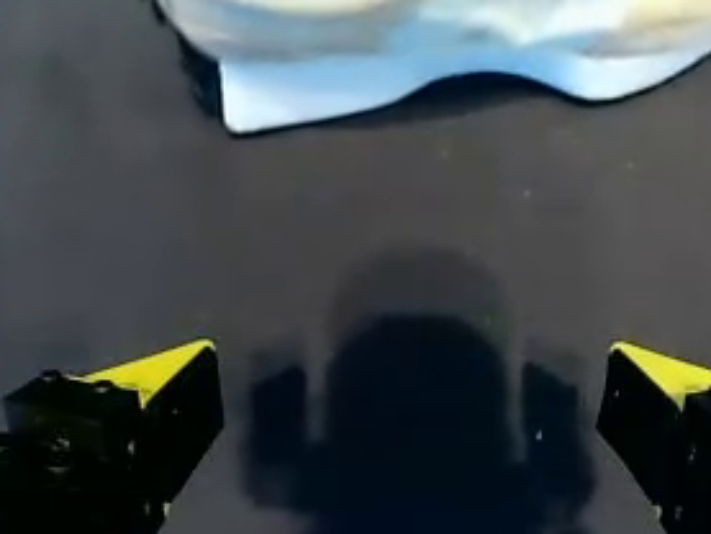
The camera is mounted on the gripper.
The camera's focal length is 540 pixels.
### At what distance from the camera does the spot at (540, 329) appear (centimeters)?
20.3 centimeters

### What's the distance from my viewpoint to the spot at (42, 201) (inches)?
9.3 inches

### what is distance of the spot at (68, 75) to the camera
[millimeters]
242 millimeters

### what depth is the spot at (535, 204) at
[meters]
0.207 meters

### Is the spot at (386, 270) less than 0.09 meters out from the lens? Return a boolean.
false

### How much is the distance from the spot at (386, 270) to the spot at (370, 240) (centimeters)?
1.4 centimeters

